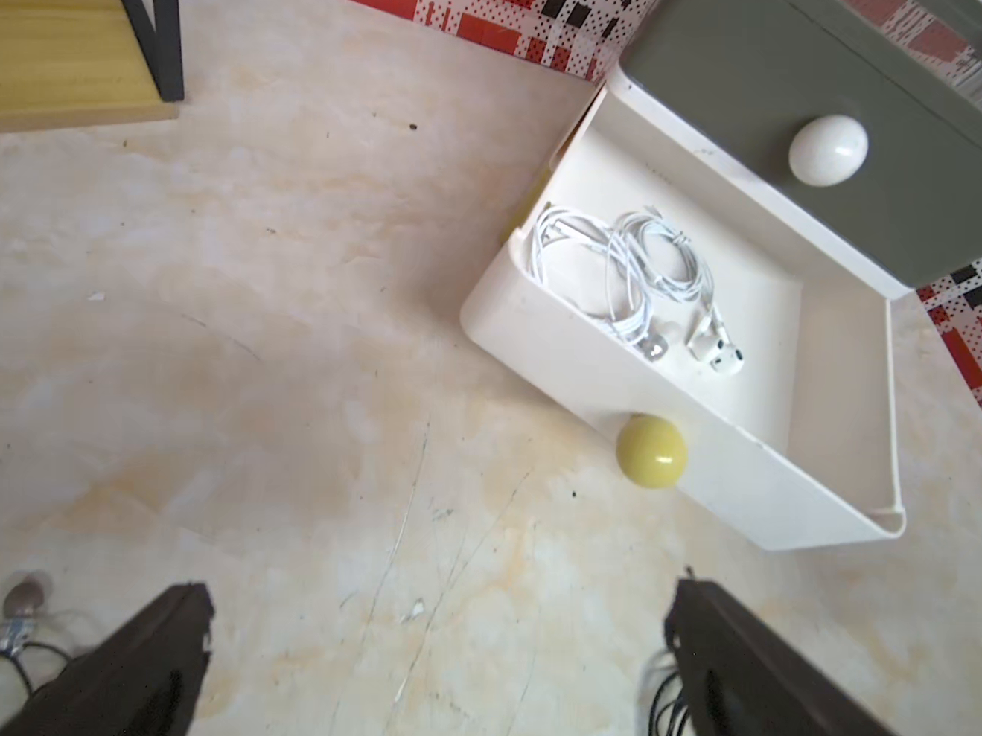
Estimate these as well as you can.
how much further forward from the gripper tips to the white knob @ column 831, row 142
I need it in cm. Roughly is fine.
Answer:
17 cm
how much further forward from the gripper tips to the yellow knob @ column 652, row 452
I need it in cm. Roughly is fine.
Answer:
10 cm
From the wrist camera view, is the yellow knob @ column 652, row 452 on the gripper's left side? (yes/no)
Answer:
no
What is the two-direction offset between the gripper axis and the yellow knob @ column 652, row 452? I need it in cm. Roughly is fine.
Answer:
right by 9 cm, down by 5 cm
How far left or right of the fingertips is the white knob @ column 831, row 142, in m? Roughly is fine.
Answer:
right by 0.17 m
